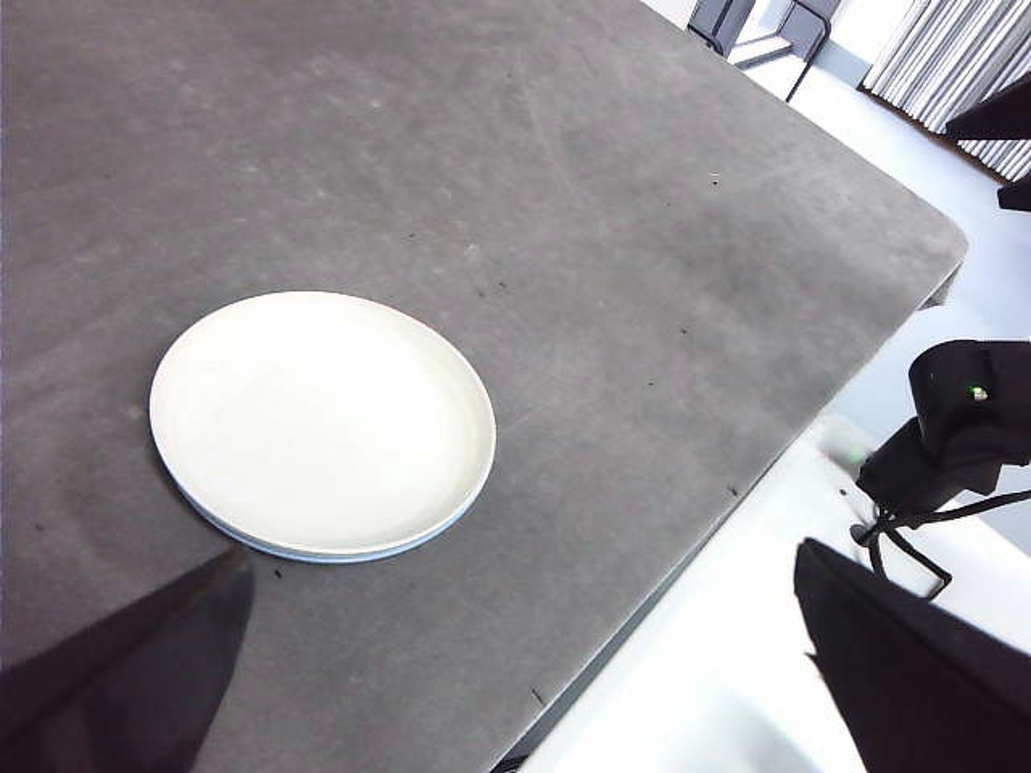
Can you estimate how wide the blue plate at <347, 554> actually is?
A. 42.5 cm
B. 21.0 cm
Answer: B.
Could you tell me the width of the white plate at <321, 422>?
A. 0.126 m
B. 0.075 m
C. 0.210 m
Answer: C.
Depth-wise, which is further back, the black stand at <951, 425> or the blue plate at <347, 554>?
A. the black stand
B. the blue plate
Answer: A.
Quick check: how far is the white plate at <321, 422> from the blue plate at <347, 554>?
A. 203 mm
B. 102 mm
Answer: B.
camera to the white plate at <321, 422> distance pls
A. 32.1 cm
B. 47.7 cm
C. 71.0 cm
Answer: B.
